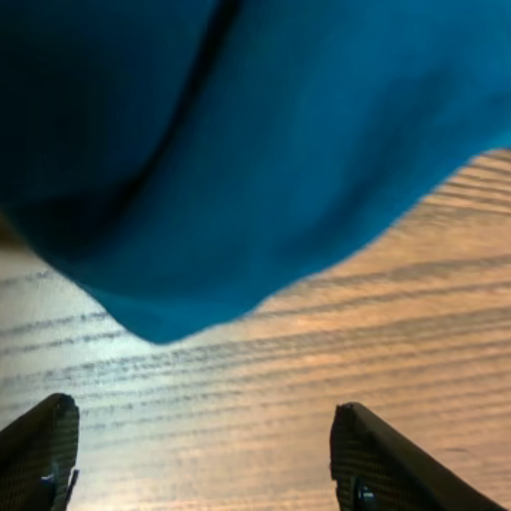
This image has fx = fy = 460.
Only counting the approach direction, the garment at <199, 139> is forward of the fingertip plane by 0.043 meters.
